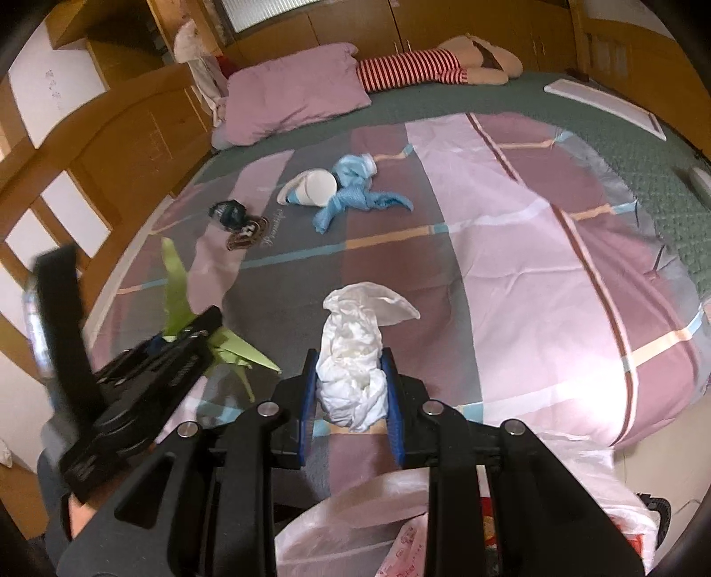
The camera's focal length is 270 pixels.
(1) Depth estimate for the spot at pixel (305, 499), please. Roughly is fine.
Solution: 17cm
(2) Depth estimate for the spot at pixel (174, 156), please. Roughly is fine.
Solution: 70cm
(3) Depth estimate for the spot at pixel (132, 187), please. Roughly is fine.
Solution: 54cm
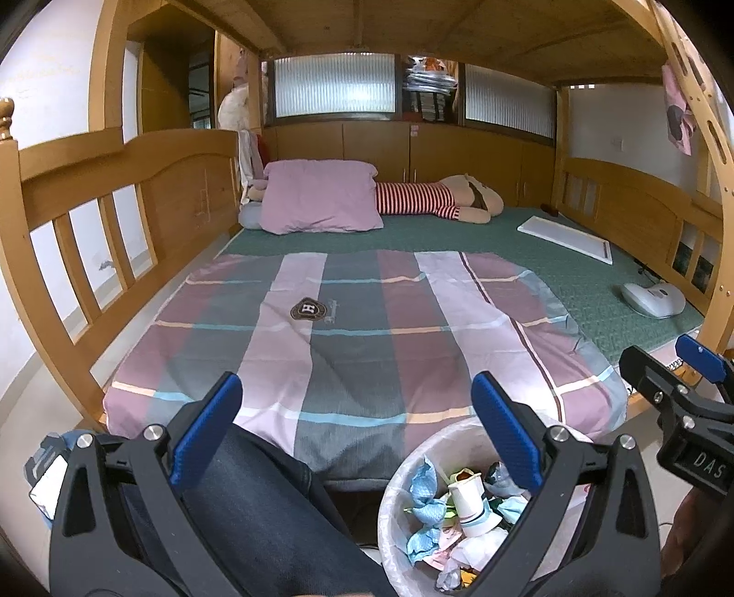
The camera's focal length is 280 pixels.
(4) Depth estimate for the spot at pixel (208, 149), please. Roughly is fine.
Solution: 83cm
(5) Depth estimate for the spot at pixel (175, 303), please. Roughly is fine.
Solution: 63cm
(6) Depth estimate for the spot at pixel (198, 357), please. Roughly is fine.
Solution: 47cm
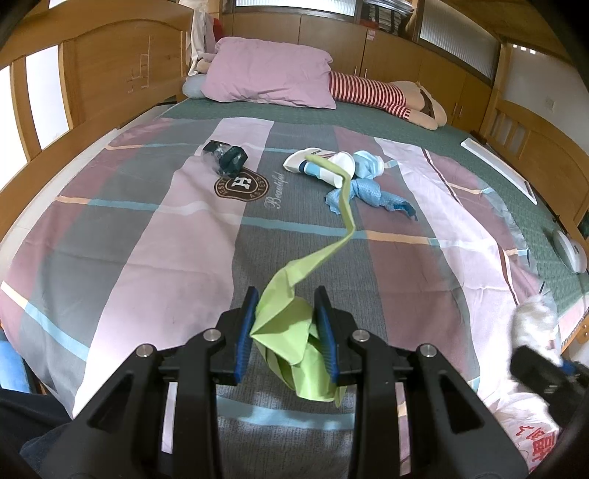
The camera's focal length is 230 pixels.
(7) Depth estimate for the spot at pixel (366, 176), please. Roughly is fine.
Solution: 32cm
(8) Depth estimate for the spot at pixel (186, 289), please. Roughly is fine.
Solution: 19cm
(9) Depth estimate for the spot at pixel (339, 126), please. Roughly is fine.
Solution: 55cm
